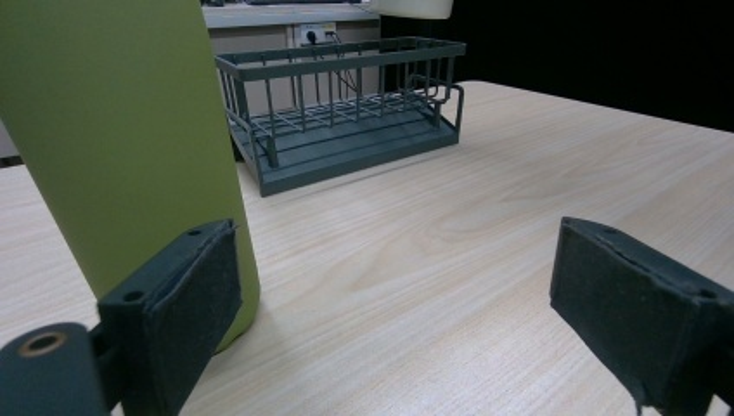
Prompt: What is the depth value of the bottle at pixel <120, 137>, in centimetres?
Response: 12.3 centimetres

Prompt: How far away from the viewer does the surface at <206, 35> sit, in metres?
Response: 0.136 metres

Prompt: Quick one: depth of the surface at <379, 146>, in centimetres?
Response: 37.3 centimetres

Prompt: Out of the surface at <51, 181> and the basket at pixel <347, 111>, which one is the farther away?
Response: the basket at pixel <347, 111>

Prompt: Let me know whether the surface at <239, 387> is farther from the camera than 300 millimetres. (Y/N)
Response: N

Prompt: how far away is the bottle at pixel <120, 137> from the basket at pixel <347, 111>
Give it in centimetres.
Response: 30.9 centimetres

